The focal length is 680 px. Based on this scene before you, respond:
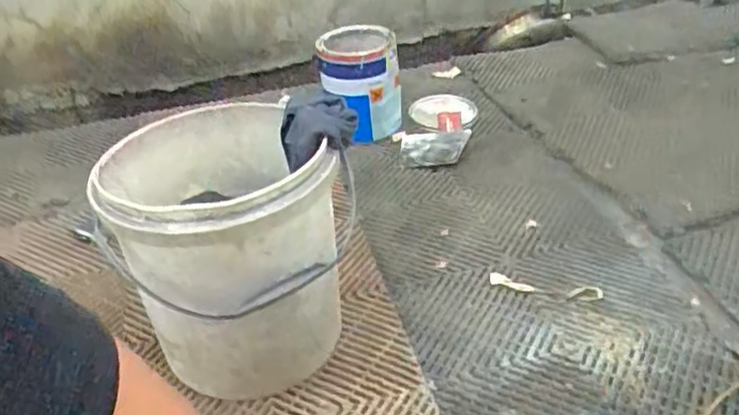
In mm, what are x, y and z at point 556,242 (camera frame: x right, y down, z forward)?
(300, 55, 1095)

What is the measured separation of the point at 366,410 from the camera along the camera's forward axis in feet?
2.825

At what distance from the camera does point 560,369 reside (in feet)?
2.925

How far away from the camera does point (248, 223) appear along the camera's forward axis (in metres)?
0.707

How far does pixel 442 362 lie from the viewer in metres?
0.914

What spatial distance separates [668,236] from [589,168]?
217mm

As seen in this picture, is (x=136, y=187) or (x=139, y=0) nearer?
(x=136, y=187)

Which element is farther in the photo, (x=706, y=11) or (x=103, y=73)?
(x=706, y=11)

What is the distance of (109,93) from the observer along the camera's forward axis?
167.4cm

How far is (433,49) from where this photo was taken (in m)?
1.794

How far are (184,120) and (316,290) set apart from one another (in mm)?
303

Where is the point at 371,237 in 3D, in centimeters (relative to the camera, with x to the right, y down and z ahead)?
(0.3, 5.0, 113.7)

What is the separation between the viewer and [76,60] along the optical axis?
63.66 inches

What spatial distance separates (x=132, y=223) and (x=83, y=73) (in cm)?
107.3

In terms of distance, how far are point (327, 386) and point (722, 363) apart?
0.508 meters

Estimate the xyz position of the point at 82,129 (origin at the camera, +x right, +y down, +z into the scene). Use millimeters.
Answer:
(-680, -184, 1598)

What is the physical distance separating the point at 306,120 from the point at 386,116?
1.953 ft

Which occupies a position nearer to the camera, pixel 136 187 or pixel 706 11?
pixel 136 187

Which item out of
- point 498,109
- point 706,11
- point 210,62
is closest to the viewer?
point 498,109

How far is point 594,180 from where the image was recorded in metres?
1.248

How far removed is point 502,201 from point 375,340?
371 mm

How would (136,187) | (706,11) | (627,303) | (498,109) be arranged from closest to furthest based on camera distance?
1. (136,187)
2. (627,303)
3. (498,109)
4. (706,11)

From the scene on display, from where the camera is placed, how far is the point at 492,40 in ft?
5.498
